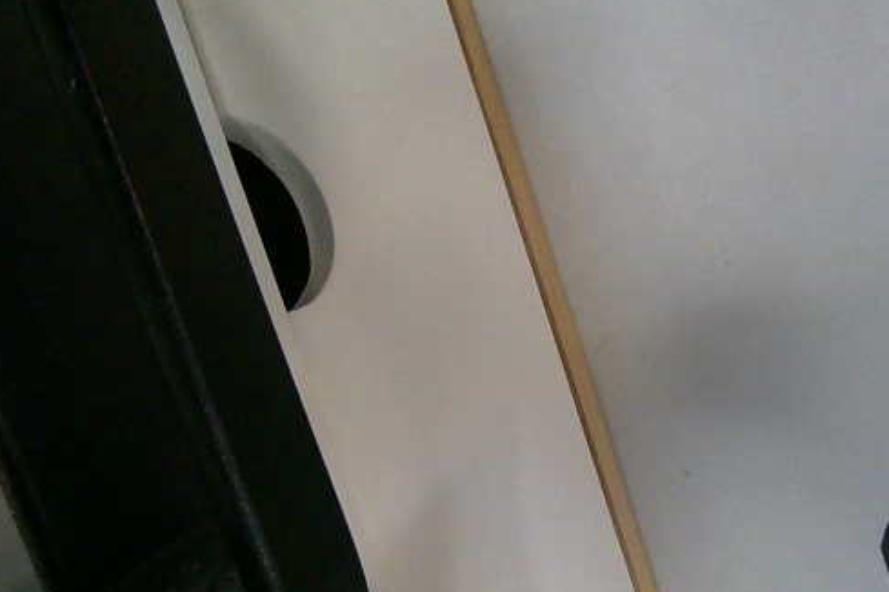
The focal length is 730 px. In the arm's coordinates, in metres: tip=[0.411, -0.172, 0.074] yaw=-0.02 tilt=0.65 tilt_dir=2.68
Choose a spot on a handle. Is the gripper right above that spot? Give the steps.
Handle: at (95, 295)
Where the gripper would land: (798, 353)
Offset right in the image ≈ -0.041 m
Offset up in the image ≈ 0.031 m
Image right, in the arm's axes = (cos(yaw), sin(yaw)) = (cos(-0.02), sin(-0.02)) = (1.000, -0.020)
Image up, in the arm's axes = (-sin(yaw), cos(yaw)) = (0.020, 1.000)
Move = offset right × image right + offset up × image up = -0.041 × (1.000, -0.020) + 0.031 × (0.020, 1.000) = (-0.040, 0.032) m
Goal = tip + move = (0.411, -0.172) + (-0.040, 0.032) = (0.371, -0.140) m
Length of the move = √((-0.040)² + 0.032²) = 0.051 m
Lined up (within 0.02 m)? 0.051 ≥ 0.02, so no
